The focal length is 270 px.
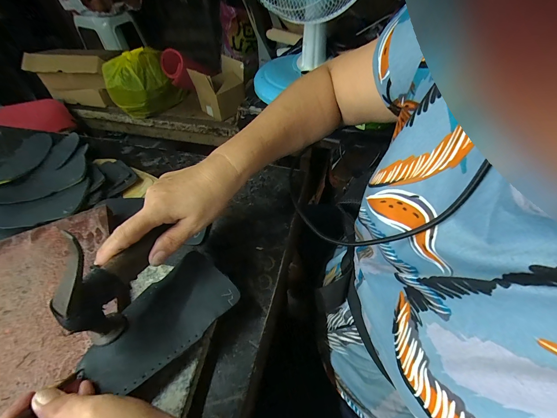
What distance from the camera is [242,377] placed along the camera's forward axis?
0.263m

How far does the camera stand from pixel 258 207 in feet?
1.298

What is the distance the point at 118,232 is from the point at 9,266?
188 millimetres

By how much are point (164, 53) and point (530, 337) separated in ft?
4.052

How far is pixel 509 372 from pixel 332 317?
24.1cm

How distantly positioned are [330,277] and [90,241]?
1.050ft

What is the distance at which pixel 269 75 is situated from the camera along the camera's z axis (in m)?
0.752

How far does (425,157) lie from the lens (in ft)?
0.727

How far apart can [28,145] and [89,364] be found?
50.8 cm

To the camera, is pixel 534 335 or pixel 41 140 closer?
pixel 534 335

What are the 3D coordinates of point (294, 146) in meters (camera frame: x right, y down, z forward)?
(0.021, -0.078, 0.333)

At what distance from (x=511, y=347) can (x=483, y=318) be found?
19 mm

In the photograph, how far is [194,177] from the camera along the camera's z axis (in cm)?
26.9

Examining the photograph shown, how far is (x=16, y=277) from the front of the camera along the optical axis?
0.301 meters

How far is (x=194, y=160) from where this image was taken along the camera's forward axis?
1.552 ft

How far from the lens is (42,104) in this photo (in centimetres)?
107.0

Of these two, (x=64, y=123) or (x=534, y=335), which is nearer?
(x=534, y=335)

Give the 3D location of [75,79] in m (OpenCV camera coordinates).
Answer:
(-0.815, -0.521, 1.067)

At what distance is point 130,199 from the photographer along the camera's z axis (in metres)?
0.405

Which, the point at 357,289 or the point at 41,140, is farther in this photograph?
the point at 41,140

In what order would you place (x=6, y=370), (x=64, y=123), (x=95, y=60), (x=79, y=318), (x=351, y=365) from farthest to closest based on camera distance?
(x=64, y=123), (x=95, y=60), (x=351, y=365), (x=6, y=370), (x=79, y=318)

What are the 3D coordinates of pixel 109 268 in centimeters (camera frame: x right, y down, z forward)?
(-14.7, 5.2, 23.1)

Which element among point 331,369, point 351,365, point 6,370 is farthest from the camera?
point 331,369
